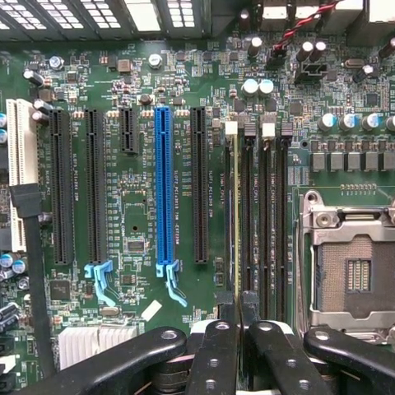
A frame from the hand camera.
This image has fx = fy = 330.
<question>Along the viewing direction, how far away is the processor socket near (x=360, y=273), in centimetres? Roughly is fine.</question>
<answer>The processor socket near (x=360, y=273) sits about 19 cm away.</answer>
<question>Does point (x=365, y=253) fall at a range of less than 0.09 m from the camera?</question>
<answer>No.</answer>
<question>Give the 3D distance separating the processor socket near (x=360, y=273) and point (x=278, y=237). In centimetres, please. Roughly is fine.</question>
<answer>It comes to 5 cm.</answer>
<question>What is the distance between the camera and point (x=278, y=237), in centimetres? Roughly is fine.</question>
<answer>19 cm from the camera.</answer>
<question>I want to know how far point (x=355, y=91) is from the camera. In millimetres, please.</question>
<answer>Roughly 189 mm from the viewpoint.</answer>
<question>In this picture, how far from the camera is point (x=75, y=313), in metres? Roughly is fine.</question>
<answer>Roughly 0.20 m from the viewpoint.</answer>
